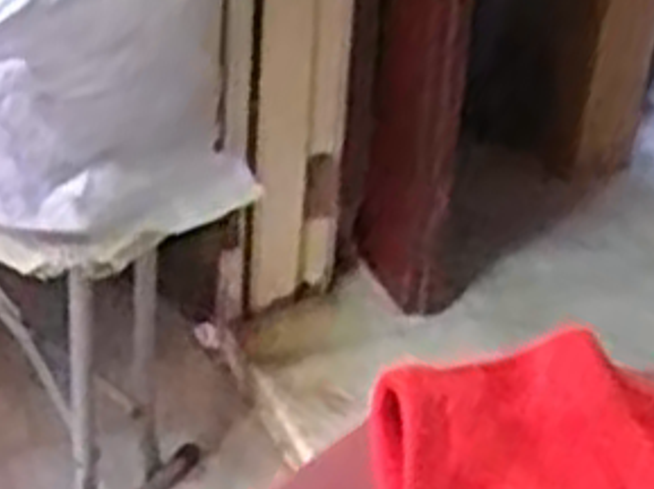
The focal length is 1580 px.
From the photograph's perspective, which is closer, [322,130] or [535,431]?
[535,431]

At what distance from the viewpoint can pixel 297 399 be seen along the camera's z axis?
1.91 meters

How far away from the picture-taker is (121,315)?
1.60m

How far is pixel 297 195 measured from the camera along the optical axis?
6.273 feet

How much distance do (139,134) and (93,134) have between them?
6.3 centimetres

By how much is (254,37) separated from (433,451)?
1.14 metres

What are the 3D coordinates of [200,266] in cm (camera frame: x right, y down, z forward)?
(-14.5, 2.5, 181.5)

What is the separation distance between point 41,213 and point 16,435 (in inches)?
23.69

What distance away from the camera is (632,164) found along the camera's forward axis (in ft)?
8.11

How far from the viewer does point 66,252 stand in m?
1.43

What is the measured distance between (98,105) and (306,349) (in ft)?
2.12

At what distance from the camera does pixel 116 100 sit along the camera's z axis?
140.7cm

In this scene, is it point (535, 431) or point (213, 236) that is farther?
point (213, 236)

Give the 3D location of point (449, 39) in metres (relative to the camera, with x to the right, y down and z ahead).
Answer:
(0.133, -0.223, 1.718)

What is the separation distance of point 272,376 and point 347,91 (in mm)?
353

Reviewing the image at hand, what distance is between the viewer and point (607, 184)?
246.6cm

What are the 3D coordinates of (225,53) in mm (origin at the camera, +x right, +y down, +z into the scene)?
(-104, -196, 1616)

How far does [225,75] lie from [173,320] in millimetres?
362

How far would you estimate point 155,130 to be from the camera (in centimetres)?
147.0

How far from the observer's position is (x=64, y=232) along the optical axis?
4.696 ft
